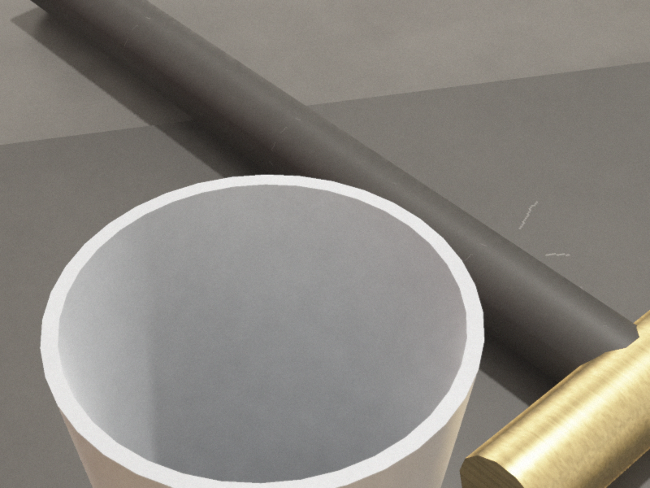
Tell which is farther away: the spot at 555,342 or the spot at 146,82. spot at 146,82
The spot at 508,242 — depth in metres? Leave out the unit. 0.35
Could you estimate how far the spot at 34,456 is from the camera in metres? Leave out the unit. 0.32
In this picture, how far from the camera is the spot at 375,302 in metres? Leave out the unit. 0.26
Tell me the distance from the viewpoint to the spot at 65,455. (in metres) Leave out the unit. 0.32
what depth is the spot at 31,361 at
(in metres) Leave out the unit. 0.35
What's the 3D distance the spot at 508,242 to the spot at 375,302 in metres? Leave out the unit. 0.10
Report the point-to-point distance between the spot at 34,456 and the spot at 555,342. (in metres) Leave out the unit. 0.14
